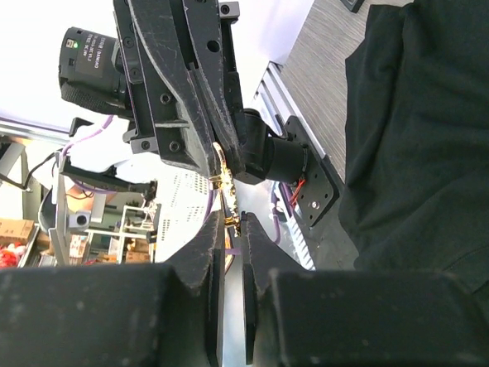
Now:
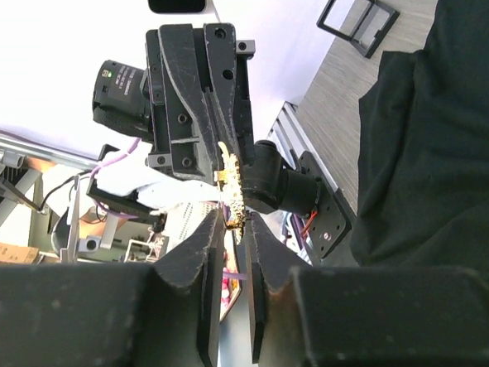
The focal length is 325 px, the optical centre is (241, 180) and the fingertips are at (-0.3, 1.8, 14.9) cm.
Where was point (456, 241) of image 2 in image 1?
[444, 212]
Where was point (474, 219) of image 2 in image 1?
[463, 189]
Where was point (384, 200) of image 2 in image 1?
[371, 168]
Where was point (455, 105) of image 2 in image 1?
[446, 66]
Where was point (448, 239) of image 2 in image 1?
[436, 210]
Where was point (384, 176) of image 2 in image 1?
[371, 144]
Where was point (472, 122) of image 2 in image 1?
[463, 85]
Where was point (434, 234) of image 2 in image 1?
[422, 205]
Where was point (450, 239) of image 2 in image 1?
[438, 210]
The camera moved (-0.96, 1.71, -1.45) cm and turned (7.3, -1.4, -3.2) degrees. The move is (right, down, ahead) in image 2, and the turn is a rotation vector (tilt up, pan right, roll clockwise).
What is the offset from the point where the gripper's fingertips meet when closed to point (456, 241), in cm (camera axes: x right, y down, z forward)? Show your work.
Match in image 1: (444, 212)
Lens distortion: small
With the camera's turn undone = (444, 212) rotated by (-7.3, 1.4, 3.2) degrees = (457, 268)
Parallax in y = 268 - 241 = 27 px
Pixels from centre = 268 - 180 = 88 px
Depth = (focal length × move down - pixels from centre × move ahead) / parallax = (325 × 1.71 - 88 × (-1.45)) / 27 = (555.75 - (-127.6)) / 27 = 683.35 / 27 = 25.3 cm
Right of the camera ≈ 17.0 cm
Down from the camera ≈ 4.8 cm
Offset = (right, down, depth) - fingertips = (17.0, 4.8, 25.3) - (-0.3, 1.8, 14.9) = (17.3, 3.0, 10.4) cm
Is that point where the fingertips would close? no
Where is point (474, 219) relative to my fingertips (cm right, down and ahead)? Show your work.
Match in image 1: (463, 189)
Lens distortion: small
With the camera's turn undone = (463, 189) rotated by (-7.3, 1.4, 3.2) degrees = (476, 244)
Parallax in y = 244 - 219 = 25 px
Pixels from centre = 244 - 180 = 64 px
Depth = (focal length × move down - pixels from centre × move ahead) / parallax = (325 × 1.71 - 64 × (-1.45)) / 25 = (555.75 - (-92.8)) / 25 = 648.55 / 25 = 25.9 cm
Right of the camera ≈ 18.8 cm
Down from the camera ≈ 3.1 cm
Offset = (right, down, depth) - fingertips = (18.8, 3.1, 25.9) - (-0.3, 1.8, 14.9) = (19.1, 1.3, 11.0) cm
Is that point where the fingertips would close? no
